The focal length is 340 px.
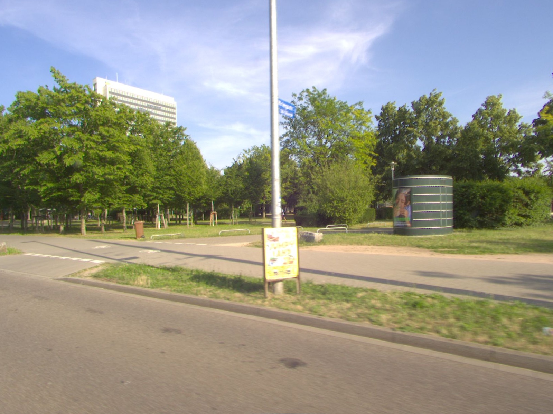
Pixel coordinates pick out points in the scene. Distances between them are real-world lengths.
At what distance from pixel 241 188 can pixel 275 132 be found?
29.1m

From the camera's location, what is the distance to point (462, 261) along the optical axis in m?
8.52

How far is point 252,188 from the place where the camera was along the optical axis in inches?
1361

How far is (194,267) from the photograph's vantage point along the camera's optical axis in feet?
27.2

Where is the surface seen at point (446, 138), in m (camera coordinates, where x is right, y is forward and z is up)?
(20.18, 39.75, 7.77)

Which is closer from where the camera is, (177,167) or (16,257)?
(16,257)

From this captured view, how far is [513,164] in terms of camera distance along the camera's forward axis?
122 feet

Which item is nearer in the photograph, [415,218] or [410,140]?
[415,218]

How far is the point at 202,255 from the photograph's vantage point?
1127cm

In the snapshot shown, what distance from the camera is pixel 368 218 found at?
30.3m

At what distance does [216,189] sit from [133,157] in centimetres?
1246

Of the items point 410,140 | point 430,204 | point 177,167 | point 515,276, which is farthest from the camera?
point 410,140

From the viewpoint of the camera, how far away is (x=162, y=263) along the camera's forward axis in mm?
10055

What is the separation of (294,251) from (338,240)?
8625mm

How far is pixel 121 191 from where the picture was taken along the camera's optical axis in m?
25.6

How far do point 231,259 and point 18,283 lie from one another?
5156 mm

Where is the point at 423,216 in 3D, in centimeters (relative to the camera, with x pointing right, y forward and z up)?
(667, 1520, -41)

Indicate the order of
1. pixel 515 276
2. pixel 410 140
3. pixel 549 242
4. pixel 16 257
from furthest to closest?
pixel 410 140, pixel 16 257, pixel 549 242, pixel 515 276

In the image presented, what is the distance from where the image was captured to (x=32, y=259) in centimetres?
1206

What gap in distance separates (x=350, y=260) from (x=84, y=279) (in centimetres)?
660

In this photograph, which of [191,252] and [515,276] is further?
[191,252]

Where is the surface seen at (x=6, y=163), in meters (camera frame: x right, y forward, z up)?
(-20.53, 26.54, 3.21)

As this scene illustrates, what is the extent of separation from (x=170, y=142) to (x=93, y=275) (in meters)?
23.9
